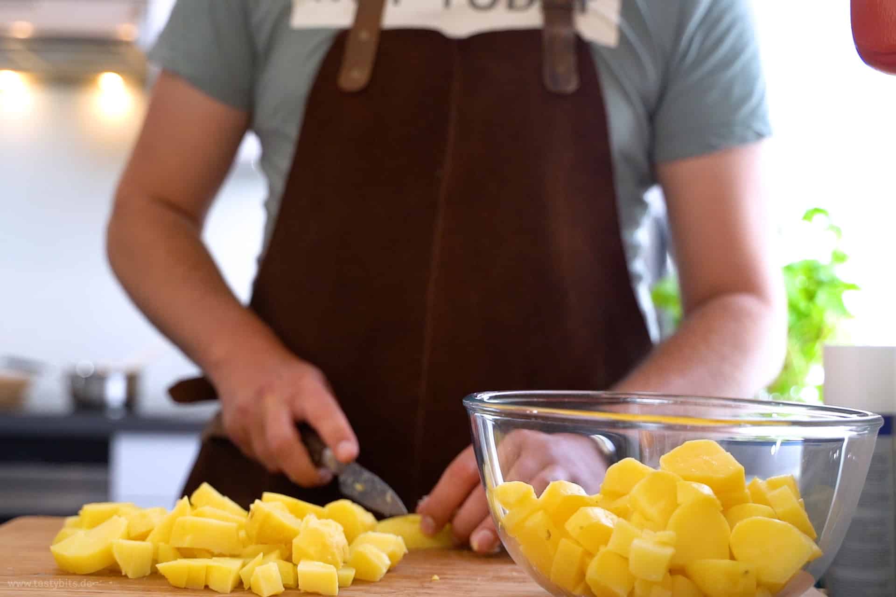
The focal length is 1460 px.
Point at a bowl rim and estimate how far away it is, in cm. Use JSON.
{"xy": [578, 415], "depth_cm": 81.5}
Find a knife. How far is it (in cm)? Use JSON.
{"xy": [353, 478], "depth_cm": 106.5}
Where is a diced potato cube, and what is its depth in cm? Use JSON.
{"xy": [771, 549], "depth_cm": 79.2}
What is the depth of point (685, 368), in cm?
110.4
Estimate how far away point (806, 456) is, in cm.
81.0
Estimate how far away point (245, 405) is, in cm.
112.0
